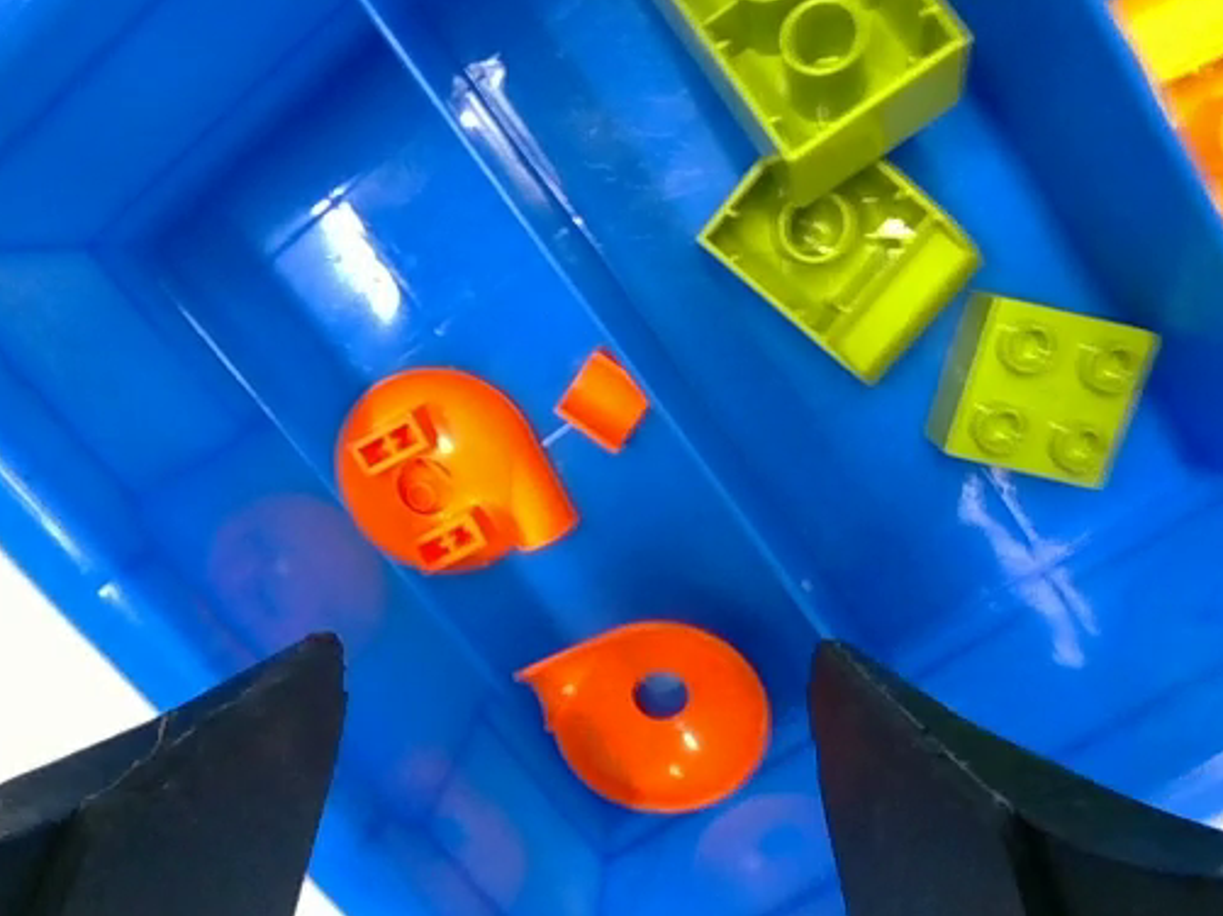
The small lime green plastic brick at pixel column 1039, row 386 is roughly 36 mm across.
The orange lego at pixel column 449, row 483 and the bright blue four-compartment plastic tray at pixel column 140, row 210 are 83 mm apart.
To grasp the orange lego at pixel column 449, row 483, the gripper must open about 45 mm.
